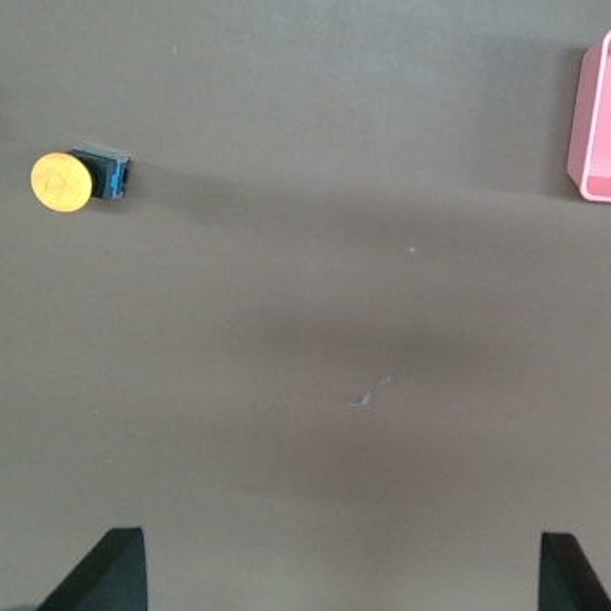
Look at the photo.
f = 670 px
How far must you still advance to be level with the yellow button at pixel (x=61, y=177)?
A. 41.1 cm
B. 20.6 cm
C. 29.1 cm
C. 29.1 cm
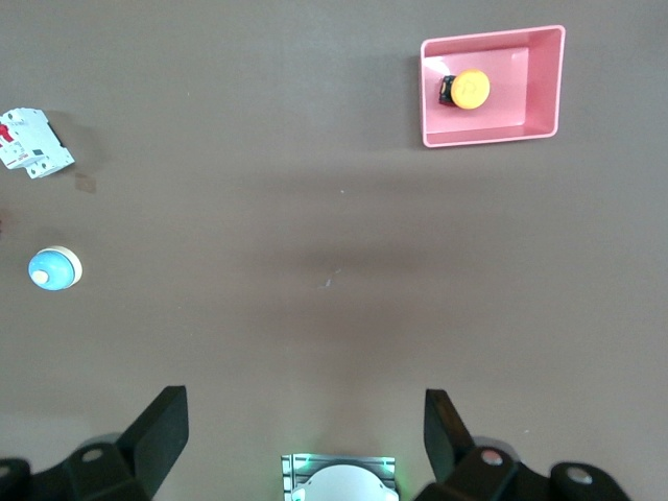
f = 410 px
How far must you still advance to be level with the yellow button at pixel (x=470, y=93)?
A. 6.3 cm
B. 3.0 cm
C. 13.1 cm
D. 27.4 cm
D. 27.4 cm
